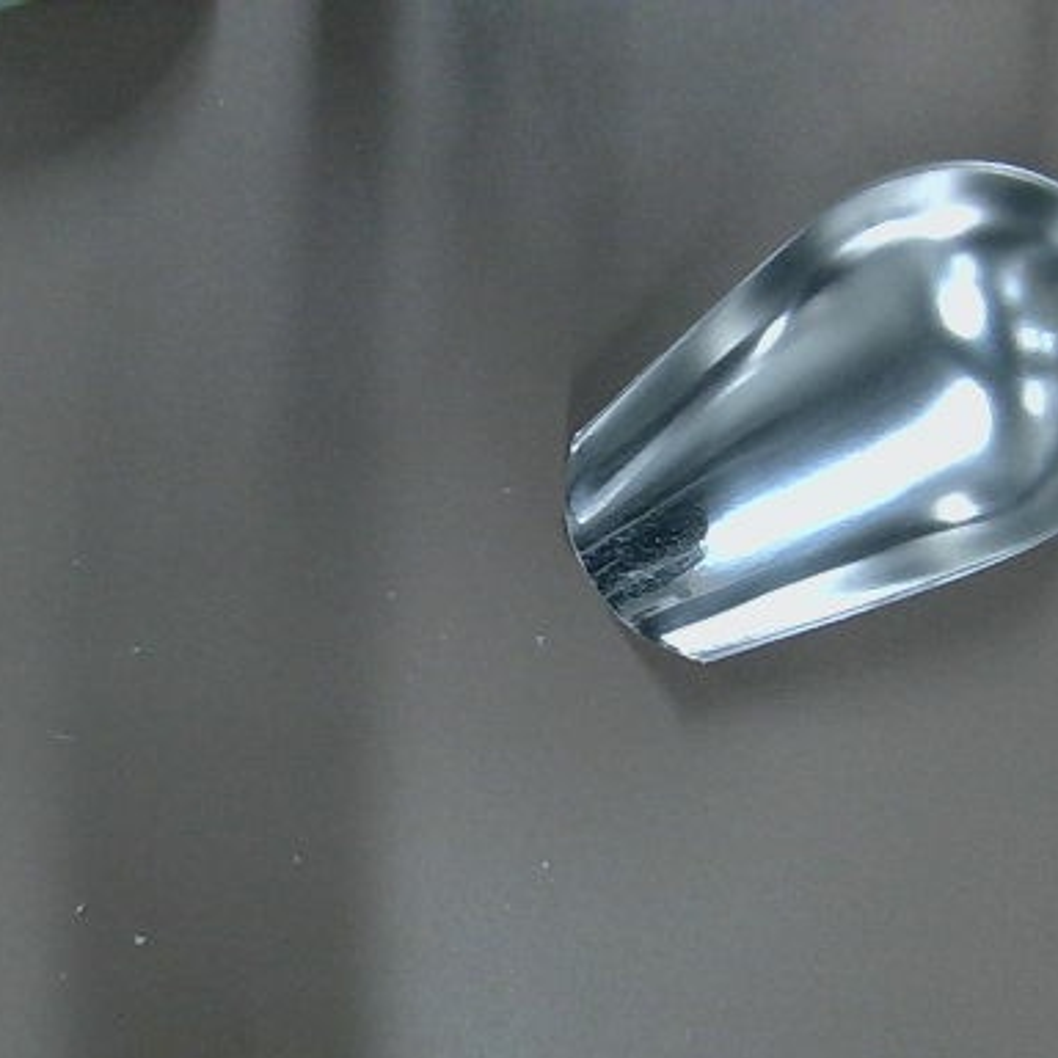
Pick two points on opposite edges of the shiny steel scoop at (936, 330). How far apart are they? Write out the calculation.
Physical size ≈ 10.1 cm
Opposite edges: (880, 182), (1020, 550)
Size in the image = √((1020 - 880)² + (550 - 182)²) = 394 px
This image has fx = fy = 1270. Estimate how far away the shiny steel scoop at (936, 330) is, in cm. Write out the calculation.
Depth = focal length × physical size / size in the image = 1270 × 10.1 / 394 = 32.6 cm
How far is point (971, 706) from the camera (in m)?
0.355
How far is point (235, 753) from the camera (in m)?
0.366
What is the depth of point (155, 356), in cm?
36.5
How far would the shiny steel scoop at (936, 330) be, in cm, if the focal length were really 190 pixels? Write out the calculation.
Depth = focal length × physical size / size in the image = 190 × 10.1 / 394 = 4.9 cm
